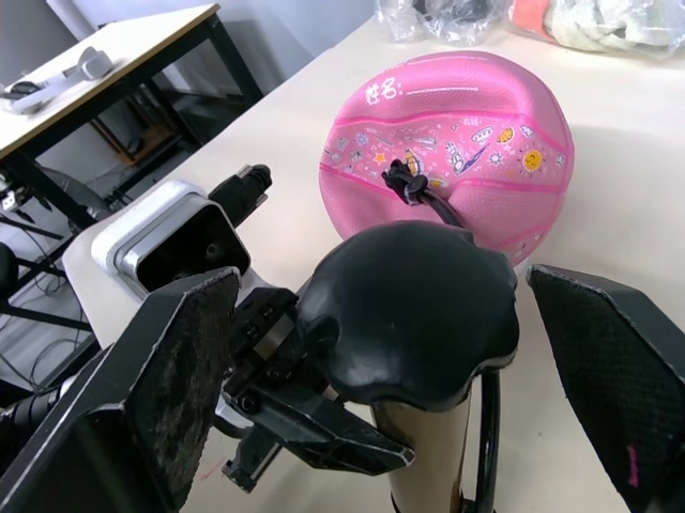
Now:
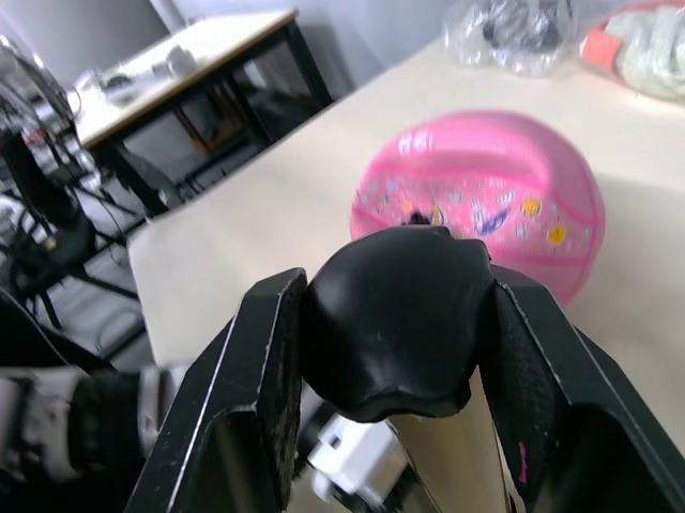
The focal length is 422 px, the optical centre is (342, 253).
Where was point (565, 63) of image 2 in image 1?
[496, 30]
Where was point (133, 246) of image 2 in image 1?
[69, 256]
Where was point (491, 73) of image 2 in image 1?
[426, 44]
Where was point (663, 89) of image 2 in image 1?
[590, 42]
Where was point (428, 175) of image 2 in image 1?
[398, 125]
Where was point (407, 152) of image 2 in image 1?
[375, 101]
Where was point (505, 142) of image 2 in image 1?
[476, 77]
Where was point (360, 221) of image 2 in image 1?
[331, 180]
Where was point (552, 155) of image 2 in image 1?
[525, 82]
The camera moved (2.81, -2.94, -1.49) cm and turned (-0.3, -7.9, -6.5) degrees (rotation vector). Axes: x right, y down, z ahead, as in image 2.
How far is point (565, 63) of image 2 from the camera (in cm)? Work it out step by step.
In image 1: (496, 30)
Lens distortion: small
With the camera's turn undone = (496, 30) rotated by (0.3, 7.9, 6.5) degrees = (593, 36)
Shift in x = 593 - 565 = 28 px
Pixels from centre = 593 - 342 = 251 px
Depth = (focal length · move right - pixels from centre · move ahead) / shift = (422 · 2.81 - 251 · (-1.49)) / 28 = (1185.82 - (-373.99)) / 28 = 1559.81 / 28 = 55.7 cm
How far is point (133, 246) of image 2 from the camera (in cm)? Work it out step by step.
In image 1: (69, 256)
Lens distortion: small
With the camera's turn undone = (69, 256) rotated by (0.3, 7.9, 6.5) degrees = (146, 228)
Shift in y = 228 - 246 = -18 px
Pixels from centre = 228 - 253 = -25 px
Depth = (focal length · move down - pixels from centre · move ahead) / shift = (422 · (-2.94) - (-25) · (-1.49)) / (-18) = (-1240.68 - 37.25) / (-18) = -1277.93 / (-18) = 71.0 cm
